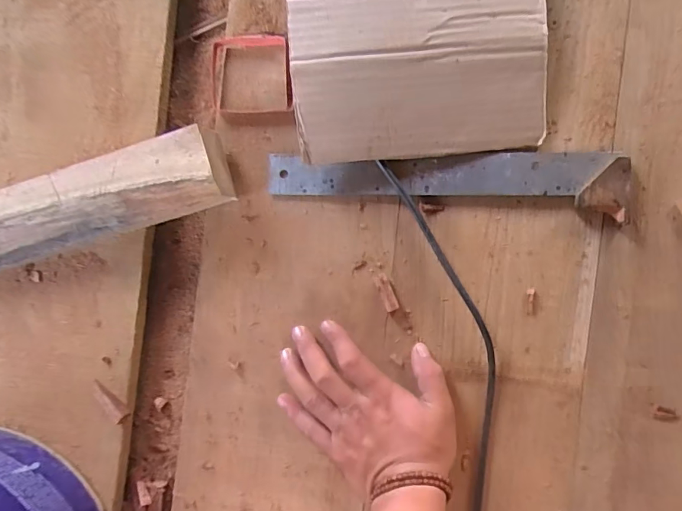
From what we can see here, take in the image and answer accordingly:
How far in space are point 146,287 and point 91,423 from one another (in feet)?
0.420

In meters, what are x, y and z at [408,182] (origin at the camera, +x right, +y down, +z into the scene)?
(0.059, -0.062, 0.385)

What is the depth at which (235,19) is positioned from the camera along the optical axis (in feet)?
1.378

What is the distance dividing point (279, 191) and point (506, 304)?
8.72 inches

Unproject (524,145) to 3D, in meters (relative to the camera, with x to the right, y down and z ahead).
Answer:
(0.155, -0.093, 0.369)

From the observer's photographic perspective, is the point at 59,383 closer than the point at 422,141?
No

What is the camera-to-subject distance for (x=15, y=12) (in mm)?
450

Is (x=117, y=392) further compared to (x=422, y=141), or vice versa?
(x=117, y=392)

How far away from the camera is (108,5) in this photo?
1.421ft

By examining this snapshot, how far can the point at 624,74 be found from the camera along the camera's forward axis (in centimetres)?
35.7

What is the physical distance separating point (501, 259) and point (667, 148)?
163mm

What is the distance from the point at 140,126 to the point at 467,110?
0.943ft

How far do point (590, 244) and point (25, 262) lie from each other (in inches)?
19.56

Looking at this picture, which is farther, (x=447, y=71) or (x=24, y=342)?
(x=24, y=342)

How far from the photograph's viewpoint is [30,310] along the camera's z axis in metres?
0.446

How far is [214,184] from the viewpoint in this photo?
0.378 meters

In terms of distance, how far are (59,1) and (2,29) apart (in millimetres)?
61

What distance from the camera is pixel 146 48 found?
16.66 inches

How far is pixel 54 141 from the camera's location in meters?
0.438

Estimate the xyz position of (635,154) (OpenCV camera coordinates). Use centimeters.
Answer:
(24.5, -8.4, 35.6)

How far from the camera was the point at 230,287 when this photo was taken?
42.1 centimetres
